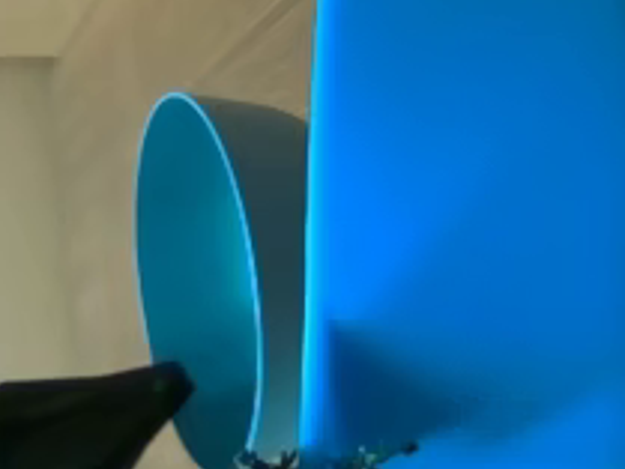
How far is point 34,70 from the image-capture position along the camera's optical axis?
3.735ft

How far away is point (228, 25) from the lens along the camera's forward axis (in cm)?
63.6

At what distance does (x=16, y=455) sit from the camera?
385 millimetres

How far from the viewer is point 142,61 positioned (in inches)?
32.55

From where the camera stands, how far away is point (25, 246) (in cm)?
114.2

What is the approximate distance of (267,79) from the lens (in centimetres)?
58.0

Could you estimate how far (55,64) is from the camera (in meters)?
1.15

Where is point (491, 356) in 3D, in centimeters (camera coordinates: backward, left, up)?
(-9.3, -1.7, -1.2)

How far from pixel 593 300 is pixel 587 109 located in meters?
0.02

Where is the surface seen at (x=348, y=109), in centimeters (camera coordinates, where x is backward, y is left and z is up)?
(-9.2, -0.4, 1.2)

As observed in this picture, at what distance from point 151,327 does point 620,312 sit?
0.42 metres

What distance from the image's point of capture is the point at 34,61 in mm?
1132

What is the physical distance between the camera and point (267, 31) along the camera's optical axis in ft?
1.89

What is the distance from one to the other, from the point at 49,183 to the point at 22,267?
10.2 cm

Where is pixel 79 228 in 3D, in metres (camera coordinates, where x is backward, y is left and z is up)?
(-1.089, 0.259, 0.008)
